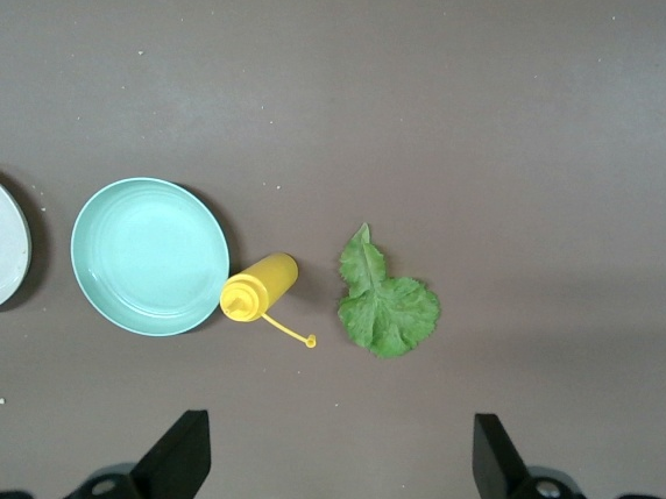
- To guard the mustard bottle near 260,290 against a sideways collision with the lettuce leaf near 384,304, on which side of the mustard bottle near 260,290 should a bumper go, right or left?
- right
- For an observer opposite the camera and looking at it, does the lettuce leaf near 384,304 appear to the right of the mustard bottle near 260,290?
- no
